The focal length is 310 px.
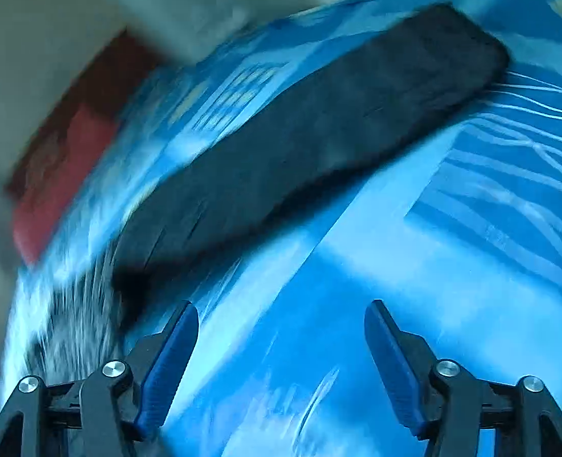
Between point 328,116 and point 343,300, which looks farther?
point 328,116

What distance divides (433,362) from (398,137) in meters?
0.140

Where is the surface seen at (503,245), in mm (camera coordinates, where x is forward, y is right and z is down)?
(112, 98, 8)

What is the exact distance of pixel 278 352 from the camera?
158 mm

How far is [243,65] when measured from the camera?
482 mm

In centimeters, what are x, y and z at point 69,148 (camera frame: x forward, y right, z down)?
(121.3, -100.5, -38.2)

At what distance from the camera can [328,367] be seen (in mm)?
137

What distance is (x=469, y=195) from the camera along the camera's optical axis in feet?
0.440

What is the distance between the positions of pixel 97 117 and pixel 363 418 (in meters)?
1.809

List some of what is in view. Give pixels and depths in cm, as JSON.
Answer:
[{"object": "bedspread", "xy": [510, 214], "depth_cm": 11.6}]

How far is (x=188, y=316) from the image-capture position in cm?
10.2

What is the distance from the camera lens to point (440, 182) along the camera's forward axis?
0.148 metres

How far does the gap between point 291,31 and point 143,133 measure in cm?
51.0

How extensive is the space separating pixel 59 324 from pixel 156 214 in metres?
0.396

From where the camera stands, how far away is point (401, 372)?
7.2cm

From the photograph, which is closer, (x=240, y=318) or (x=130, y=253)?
(x=240, y=318)

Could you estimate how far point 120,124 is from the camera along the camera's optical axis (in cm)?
127.8

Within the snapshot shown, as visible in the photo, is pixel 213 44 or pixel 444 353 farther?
pixel 213 44
